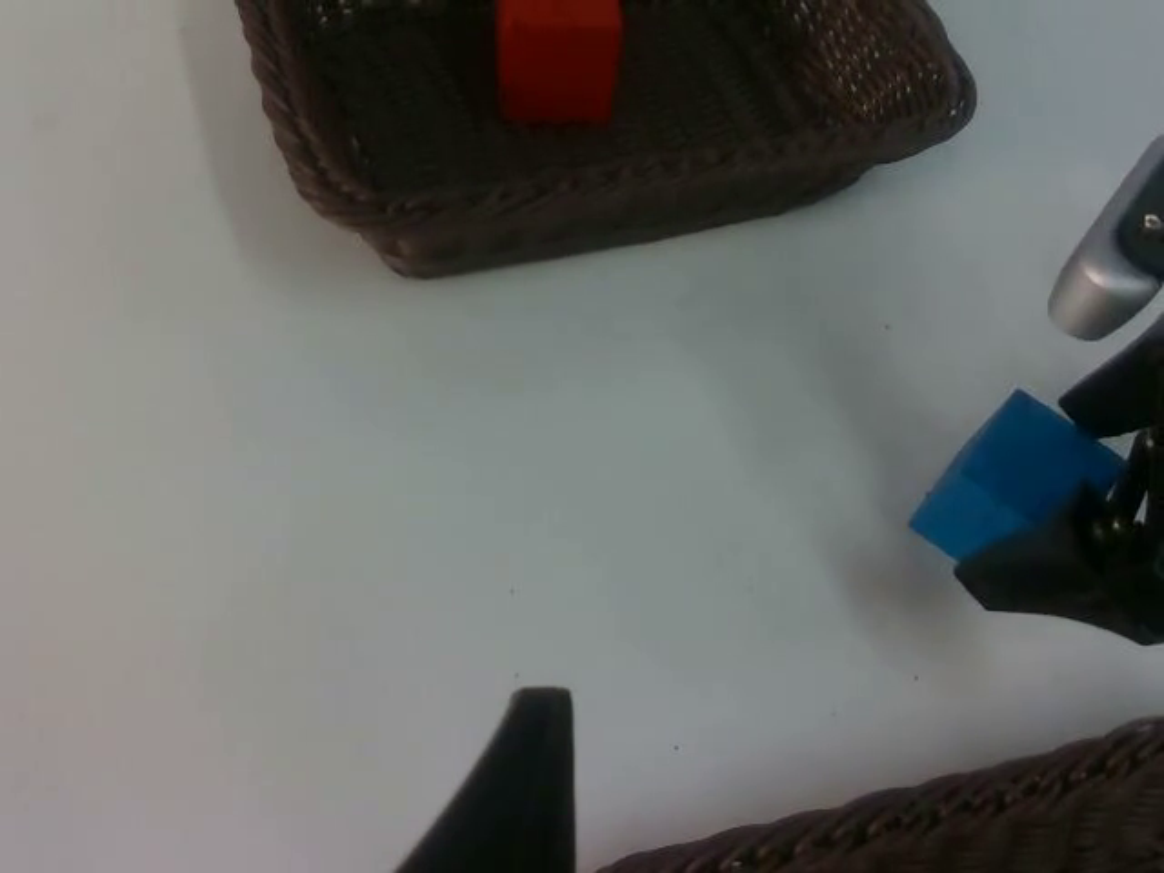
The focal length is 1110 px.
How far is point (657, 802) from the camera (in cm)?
38.6
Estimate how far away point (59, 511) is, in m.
0.41
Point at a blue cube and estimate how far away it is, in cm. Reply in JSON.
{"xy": [1024, 464], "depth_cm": 41.8}
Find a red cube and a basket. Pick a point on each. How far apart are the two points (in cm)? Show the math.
Red cube: at (559, 46), depth ≈ 47.1 cm
Basket: at (757, 108), depth ≈ 54.1 cm
Offset across the image ≈ 9.4 cm
Depth offset = 54.1 - 47.1 = 7.0 cm
Distance = sqrt(offset across the image^2 + depth offset^2) = sqrt(9.4^2 + 7.0^2) = 11.7 cm
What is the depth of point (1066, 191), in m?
0.56
